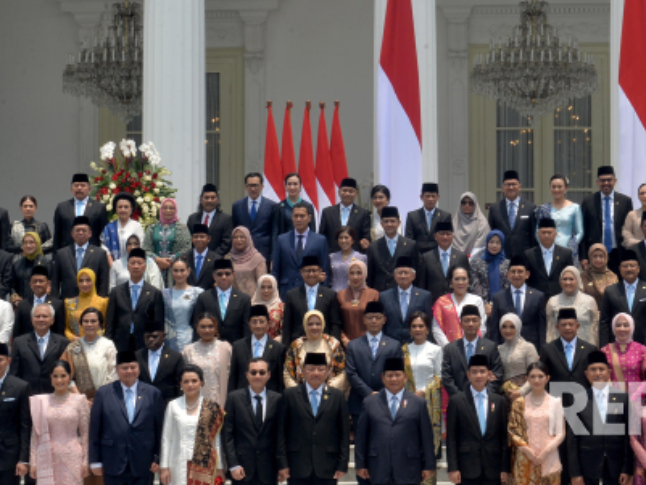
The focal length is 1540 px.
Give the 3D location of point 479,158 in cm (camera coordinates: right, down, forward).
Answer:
(242, -130, 2387)

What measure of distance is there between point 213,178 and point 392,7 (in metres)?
6.77

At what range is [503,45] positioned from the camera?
845 inches

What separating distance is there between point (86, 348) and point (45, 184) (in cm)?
1137

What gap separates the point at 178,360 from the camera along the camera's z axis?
46.0 ft

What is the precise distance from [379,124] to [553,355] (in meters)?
5.84

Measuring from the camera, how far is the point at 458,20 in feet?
78.0

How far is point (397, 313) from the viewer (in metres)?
14.4

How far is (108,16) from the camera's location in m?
24.8

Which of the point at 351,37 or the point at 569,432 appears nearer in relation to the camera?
the point at 569,432

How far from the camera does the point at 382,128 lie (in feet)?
60.8

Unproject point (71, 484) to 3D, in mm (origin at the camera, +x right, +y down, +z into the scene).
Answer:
(-2130, 2056, 13473)

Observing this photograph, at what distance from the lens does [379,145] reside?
18.6m

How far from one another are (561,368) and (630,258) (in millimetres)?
1379

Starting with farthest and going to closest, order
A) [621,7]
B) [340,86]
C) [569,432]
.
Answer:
[340,86]
[621,7]
[569,432]

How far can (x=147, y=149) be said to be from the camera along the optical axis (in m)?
17.6

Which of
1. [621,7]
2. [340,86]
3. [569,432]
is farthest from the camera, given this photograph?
[340,86]

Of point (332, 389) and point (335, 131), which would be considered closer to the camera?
point (332, 389)

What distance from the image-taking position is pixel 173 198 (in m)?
16.9

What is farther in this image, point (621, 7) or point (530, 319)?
point (621, 7)

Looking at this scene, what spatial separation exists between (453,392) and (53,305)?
3.93m

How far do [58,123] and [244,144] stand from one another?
3040mm

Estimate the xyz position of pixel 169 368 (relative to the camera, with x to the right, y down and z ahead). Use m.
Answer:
(-1.36, 1.12, 14.03)
